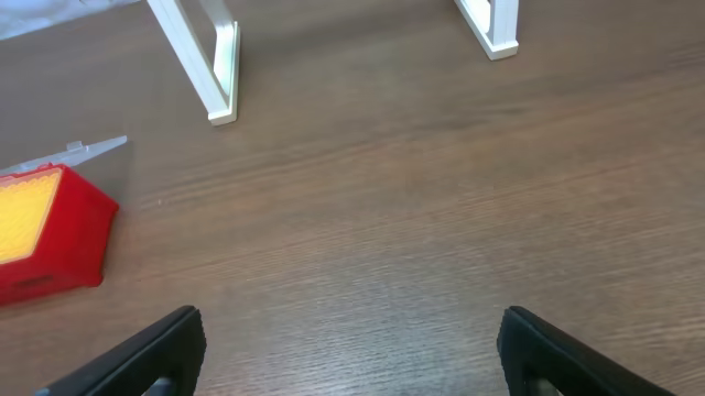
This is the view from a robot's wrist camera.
Estimate the distance between the camera and point (583, 281).
22.9 cm
Give me the depth of point (76, 55).
50.0 cm
Report the depth value at point (513, 303).
23.0 cm
Which object has the greater depth, point (597, 58) or point (404, 299)?
point (597, 58)
Tell me the distance from the viewpoint to point (570, 316).
22.0 cm
In this picture, how far from the camera is point (118, 125)?
40.1 cm
What's the straight distance from point (118, 125) over to point (583, 281)?
46.3 cm
How far is point (76, 55) from point (597, 58)?
63.6 cm
